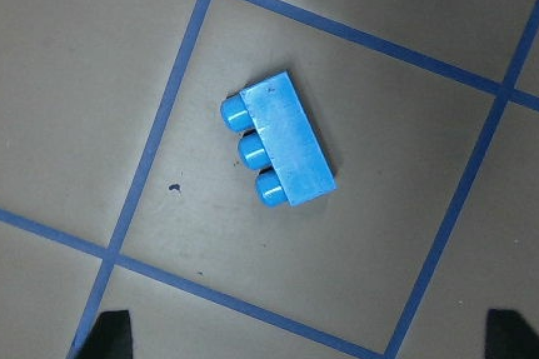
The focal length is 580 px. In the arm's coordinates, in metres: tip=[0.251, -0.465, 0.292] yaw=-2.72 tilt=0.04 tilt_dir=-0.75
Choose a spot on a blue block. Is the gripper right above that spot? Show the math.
Blue block: pixel (282, 146)
Going straight down, the gripper lands at: (293, 162)
Offset right in the image ≈ -0.008 m
Offset up in the image ≈ 0.011 m
Image right, in the arm's axes = (cos(yaw), sin(yaw)) = (cos(-2.72), sin(-2.72)) = (-0.912, -0.409)
Image up, in the arm's axes = (-sin(yaw), cos(yaw)) = (0.409, -0.912)
Move = offset right * image right + offset up * image up = -0.008 * (-0.912, -0.409) + 0.011 * (0.409, -0.912) = (0.012, -0.007) m
Goal = tip + move = (0.251, -0.465) + (0.012, -0.007) = (0.263, -0.472) m
Distance to move = sqrt(0.012^2 + (-0.007)^2) = 0.014 m
Lined up (within 0.02 m)? 0.014 < 0.02, so yes
